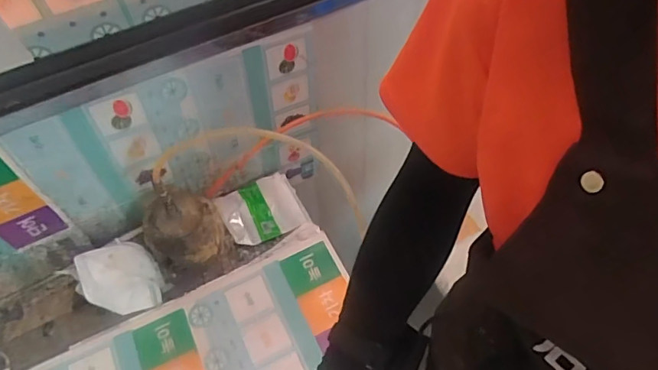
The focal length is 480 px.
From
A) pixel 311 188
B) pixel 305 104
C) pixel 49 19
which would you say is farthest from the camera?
pixel 311 188

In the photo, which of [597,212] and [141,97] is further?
[141,97]

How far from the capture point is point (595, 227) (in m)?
0.275

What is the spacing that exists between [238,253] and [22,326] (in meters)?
0.375

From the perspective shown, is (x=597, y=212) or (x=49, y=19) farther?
(x=49, y=19)

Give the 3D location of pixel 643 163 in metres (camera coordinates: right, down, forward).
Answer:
(0.167, -0.012, 0.254)

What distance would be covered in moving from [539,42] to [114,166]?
0.672 m

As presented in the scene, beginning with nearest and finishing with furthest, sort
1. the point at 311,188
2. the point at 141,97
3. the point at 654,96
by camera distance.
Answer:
the point at 654,96, the point at 141,97, the point at 311,188

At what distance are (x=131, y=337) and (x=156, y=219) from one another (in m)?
0.199

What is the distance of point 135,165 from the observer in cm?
77.5

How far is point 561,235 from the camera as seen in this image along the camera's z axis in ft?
0.944

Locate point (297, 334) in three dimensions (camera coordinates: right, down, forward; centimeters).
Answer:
(-5.1, 24.0, 76.8)

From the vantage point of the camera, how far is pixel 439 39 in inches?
13.57

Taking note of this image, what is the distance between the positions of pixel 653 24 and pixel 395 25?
0.636 m

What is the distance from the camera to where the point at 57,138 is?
66.8 cm

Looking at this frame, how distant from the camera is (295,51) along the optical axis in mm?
766

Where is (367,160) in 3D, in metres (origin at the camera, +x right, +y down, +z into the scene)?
(0.087, -0.056, 1.075)

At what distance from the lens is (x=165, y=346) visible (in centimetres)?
76.9

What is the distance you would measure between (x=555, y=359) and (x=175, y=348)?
598mm

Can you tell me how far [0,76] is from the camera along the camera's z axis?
0.569m

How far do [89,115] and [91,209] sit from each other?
0.196m

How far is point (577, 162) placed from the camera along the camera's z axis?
0.278 m

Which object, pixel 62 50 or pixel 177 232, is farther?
pixel 177 232
